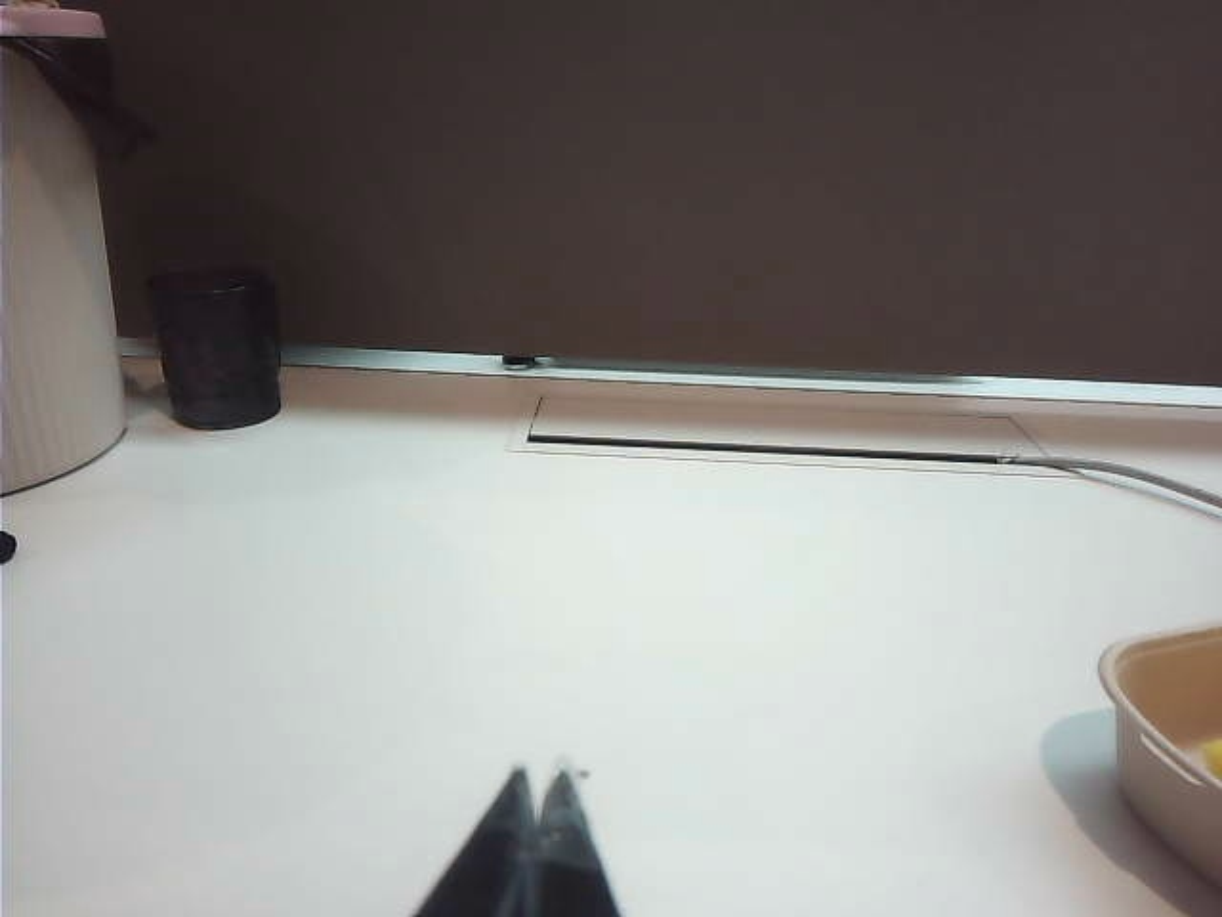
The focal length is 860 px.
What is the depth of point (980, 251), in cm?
66.6
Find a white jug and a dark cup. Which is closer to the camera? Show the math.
White jug: pixel (56, 251), depth ≈ 49.4 cm
Dark cup: pixel (216, 348), depth ≈ 59.0 cm
Comparison: 49.4 < 59.0
Closer: white jug
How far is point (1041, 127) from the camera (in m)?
0.624
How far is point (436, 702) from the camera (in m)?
0.363
